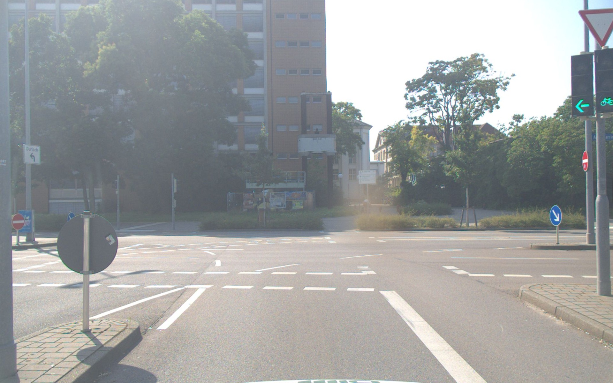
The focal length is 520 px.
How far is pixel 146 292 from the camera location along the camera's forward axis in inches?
330

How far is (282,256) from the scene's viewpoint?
1416cm

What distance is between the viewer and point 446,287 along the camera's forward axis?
838 centimetres

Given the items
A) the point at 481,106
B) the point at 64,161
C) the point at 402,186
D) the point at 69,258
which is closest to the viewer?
the point at 69,258

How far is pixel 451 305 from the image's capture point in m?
7.07

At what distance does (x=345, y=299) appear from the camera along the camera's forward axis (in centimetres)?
748

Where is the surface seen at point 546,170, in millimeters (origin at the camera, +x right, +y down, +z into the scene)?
(16637, -1216, 36542)

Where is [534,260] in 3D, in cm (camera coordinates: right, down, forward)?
(518, 160, 1196)

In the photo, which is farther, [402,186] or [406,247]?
[402,186]

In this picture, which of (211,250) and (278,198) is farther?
(278,198)

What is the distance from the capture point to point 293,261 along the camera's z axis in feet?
41.6

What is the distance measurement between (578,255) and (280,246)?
954 cm

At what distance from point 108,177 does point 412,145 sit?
138ft

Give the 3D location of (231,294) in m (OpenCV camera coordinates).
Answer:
(-1.26, 1.59, 8.13)

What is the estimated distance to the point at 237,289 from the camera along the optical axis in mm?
8498

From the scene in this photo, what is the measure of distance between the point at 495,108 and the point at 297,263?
173ft

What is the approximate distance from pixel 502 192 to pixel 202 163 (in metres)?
26.5

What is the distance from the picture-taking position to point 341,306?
7.14 m

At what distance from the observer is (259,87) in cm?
6989

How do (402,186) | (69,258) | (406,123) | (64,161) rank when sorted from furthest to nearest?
1. (402,186)
2. (406,123)
3. (64,161)
4. (69,258)

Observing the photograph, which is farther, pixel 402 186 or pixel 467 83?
pixel 402 186

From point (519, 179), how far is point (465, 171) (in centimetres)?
919

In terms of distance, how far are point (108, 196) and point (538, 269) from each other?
173ft
